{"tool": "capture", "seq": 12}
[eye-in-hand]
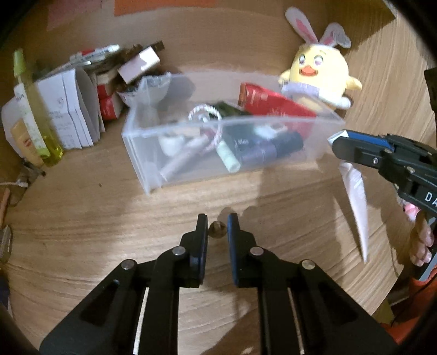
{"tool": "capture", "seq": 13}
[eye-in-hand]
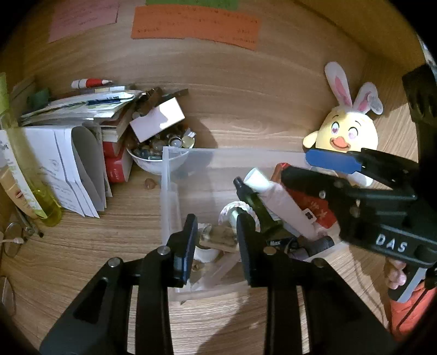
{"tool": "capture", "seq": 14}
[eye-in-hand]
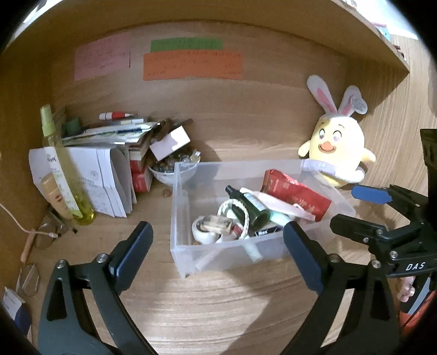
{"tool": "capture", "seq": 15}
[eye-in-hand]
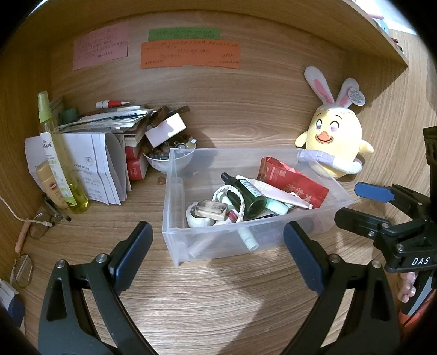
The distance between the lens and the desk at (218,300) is fifteen centimetres.
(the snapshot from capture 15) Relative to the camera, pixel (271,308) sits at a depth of fourteen centimetres.
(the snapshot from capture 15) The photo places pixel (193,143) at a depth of thirty-four centimetres.
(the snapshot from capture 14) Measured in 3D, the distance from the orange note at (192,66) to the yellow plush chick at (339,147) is thirty-six centimetres.
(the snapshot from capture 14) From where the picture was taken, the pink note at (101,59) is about twenty-three centimetres away.
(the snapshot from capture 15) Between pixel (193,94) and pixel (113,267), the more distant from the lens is pixel (193,94).
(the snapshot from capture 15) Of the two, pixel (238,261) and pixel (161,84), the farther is pixel (161,84).
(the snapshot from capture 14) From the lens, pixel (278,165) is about thirty-one centimetres away.
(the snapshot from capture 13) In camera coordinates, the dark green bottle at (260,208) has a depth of nineteen centimetres.
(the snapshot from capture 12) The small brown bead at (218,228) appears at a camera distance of thirteen centimetres.
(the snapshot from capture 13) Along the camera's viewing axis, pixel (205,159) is twenty-one centimetres out.
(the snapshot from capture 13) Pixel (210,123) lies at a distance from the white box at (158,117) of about thirteen centimetres.
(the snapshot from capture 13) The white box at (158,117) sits twenty-one centimetres from the camera.
